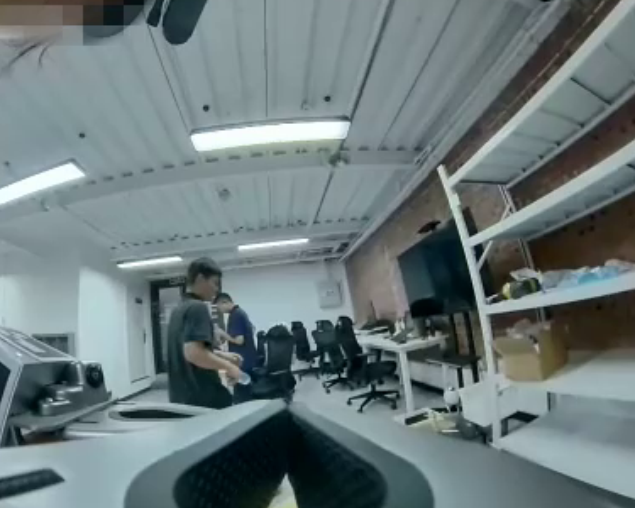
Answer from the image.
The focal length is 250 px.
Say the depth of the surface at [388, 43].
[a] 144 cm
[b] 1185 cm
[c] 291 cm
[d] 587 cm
[a] 144 cm
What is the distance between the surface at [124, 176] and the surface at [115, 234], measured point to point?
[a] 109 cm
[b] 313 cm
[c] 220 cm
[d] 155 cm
[d] 155 cm
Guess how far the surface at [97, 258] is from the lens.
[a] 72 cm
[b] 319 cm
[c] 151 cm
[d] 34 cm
[b] 319 cm
